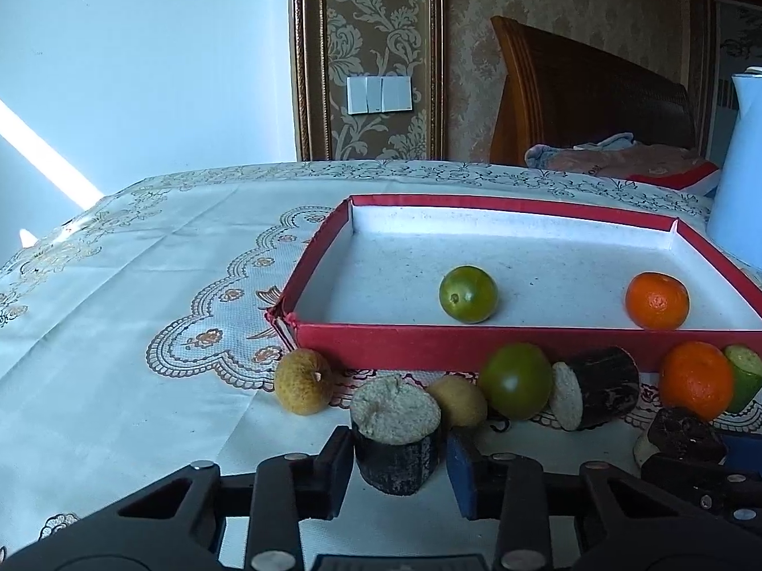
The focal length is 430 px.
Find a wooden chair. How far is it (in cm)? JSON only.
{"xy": [587, 93], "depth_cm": 122.9}
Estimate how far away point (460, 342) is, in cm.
19.7
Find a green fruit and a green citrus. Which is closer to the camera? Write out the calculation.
Green fruit: pixel (516, 381), depth ≈ 17.8 cm
Green citrus: pixel (468, 302), depth ≈ 23.8 cm
Depths: 17.8 < 23.8
Closer to the camera: green fruit
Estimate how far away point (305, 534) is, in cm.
14.1
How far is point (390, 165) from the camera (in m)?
0.597
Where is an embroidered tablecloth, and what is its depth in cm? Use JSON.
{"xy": [91, 309], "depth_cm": 27.3}
